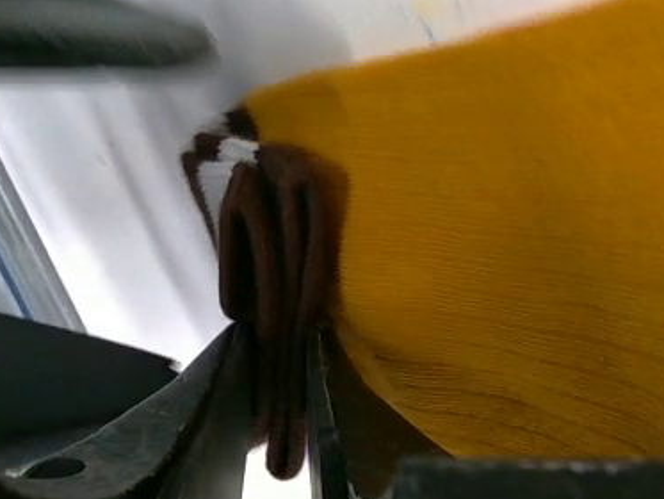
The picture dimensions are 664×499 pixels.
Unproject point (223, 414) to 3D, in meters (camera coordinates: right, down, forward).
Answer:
(-0.016, 0.023, 0.099)

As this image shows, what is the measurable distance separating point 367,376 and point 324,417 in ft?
0.122

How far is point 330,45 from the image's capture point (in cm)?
12.7

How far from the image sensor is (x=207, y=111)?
0.167m

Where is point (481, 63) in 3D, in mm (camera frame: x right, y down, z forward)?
(22, -27, 103)

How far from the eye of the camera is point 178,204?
20.0 centimetres

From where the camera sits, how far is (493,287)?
0.367ft

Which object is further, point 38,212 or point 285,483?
point 38,212

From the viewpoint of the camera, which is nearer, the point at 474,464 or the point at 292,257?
the point at 474,464

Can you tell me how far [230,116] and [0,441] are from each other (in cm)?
7.8

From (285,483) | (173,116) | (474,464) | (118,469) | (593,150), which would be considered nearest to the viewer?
(474,464)

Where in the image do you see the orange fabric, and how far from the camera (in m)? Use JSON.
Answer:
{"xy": [575, 239], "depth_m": 0.100}

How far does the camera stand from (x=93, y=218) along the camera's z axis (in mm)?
257

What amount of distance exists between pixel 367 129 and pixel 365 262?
0.024 metres

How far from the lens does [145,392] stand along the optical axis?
141 millimetres

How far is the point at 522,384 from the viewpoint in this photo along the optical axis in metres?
0.114

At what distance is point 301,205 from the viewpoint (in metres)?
0.130

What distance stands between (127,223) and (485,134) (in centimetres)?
16.0
